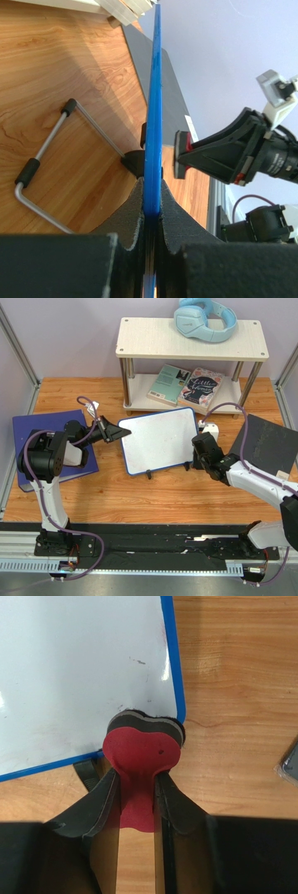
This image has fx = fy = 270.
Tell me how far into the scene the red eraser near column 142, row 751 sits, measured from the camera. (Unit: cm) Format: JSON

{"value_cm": 12.4}

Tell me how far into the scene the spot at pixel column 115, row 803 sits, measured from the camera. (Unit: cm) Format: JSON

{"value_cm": 11.7}

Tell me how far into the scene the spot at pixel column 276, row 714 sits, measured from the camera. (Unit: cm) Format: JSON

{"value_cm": 20.3}

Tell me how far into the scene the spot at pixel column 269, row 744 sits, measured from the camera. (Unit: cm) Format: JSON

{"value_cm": 20.5}

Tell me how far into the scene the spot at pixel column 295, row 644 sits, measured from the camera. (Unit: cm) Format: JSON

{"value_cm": 19.8}

